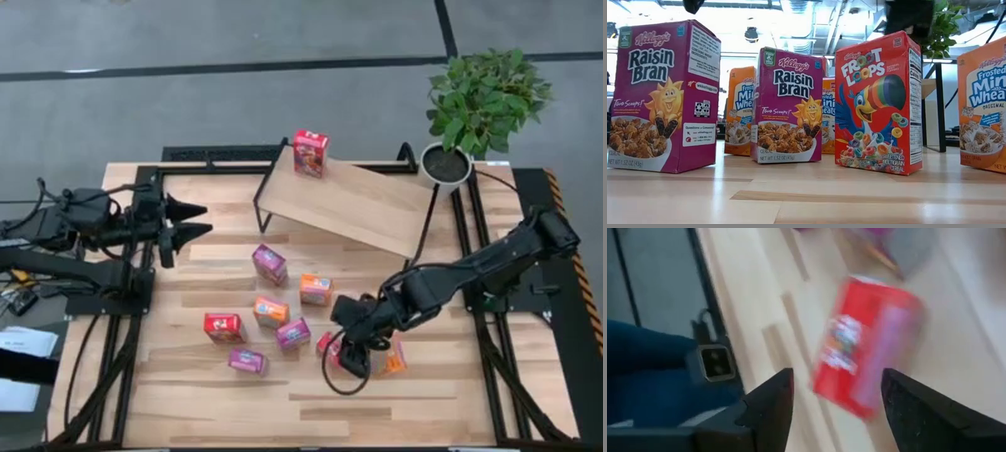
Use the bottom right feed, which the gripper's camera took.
remaining gripper advance to the red cereal box @ (868, 347)? Answer in mm. Digits only.
22

My fingers vs the red cereal box @ (868, 347): how far apart, left to right? Answer in mm. Digits only. Count right as positive.
+17

Determine the vertical component, in the gripper camera image, of the red cereal box @ (868, 347)'s offset from the gripper's pointing line. Answer in mm. Digits only. Use signs: + is down.
-5

